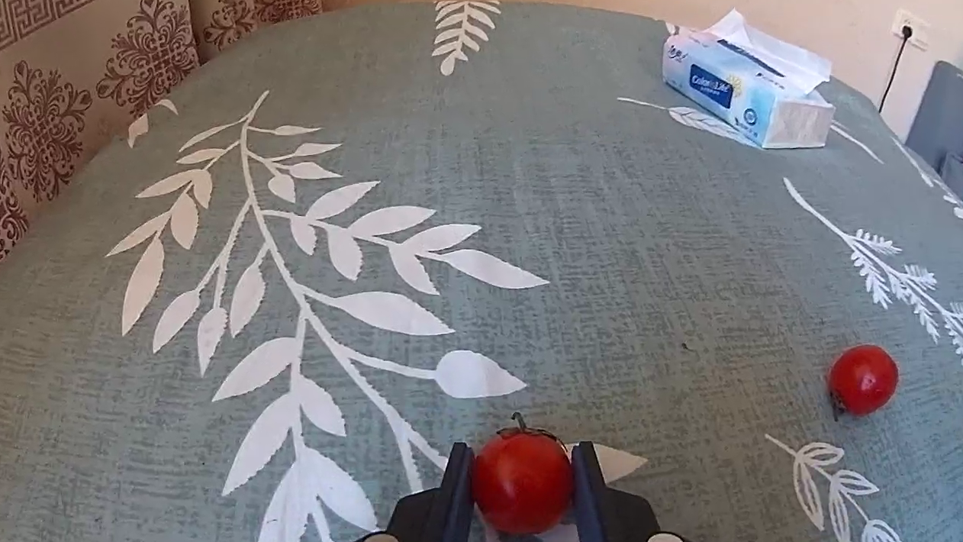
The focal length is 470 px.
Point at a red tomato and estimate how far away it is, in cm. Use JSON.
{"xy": [522, 480], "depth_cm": 10.9}
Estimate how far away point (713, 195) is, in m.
0.236
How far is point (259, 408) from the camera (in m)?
0.134
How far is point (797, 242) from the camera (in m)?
0.218
